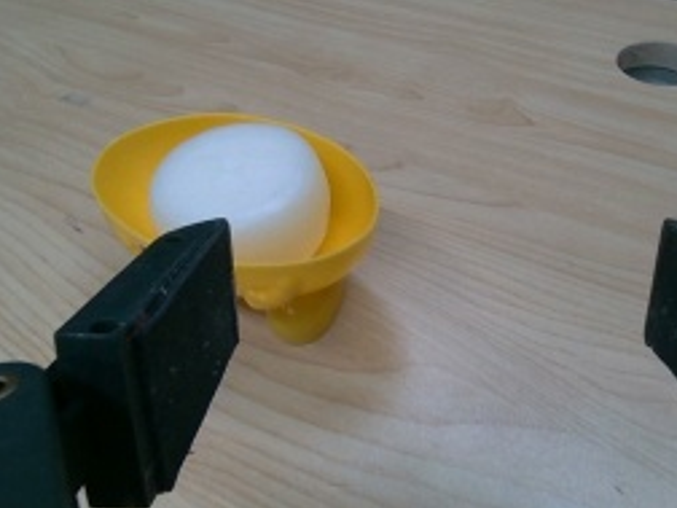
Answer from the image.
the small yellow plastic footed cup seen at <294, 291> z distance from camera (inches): 8.0
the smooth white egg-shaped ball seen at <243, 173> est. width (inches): 2.5
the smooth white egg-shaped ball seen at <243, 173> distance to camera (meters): 0.212
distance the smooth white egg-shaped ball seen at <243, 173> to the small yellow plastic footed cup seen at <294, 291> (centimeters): 4.7
